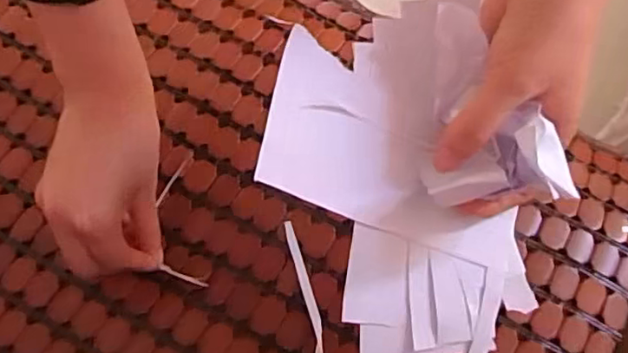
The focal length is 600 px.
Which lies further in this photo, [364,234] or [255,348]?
[255,348]

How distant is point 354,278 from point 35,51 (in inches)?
11.76

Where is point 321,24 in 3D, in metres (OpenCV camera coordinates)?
(0.006, -0.113, 0.458)

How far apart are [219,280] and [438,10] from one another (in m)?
0.207

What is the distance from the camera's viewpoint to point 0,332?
358 mm

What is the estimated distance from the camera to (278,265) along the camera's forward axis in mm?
375

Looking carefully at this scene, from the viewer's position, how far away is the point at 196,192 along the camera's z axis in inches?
15.67

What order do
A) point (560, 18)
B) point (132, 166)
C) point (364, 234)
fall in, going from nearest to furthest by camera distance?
point (560, 18) → point (364, 234) → point (132, 166)

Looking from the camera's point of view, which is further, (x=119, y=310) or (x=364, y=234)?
(x=119, y=310)

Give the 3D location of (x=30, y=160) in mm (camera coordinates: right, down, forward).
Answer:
(-191, -11, 407)

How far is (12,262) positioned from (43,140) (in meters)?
0.086

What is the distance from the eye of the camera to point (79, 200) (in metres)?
0.309

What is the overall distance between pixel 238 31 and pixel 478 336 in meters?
0.276

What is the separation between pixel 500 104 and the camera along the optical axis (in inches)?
10.21

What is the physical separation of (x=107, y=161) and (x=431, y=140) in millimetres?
170

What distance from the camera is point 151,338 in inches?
14.10

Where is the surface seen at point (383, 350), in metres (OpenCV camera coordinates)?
(0.033, 0.082, 0.278)

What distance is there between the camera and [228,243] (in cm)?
38.4

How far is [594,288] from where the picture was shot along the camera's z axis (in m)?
0.374

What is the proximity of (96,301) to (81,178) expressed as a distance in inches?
3.65

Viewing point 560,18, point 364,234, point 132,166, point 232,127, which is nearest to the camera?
point 560,18

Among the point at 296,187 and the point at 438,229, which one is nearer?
the point at 296,187

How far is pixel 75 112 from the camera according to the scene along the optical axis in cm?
32.0
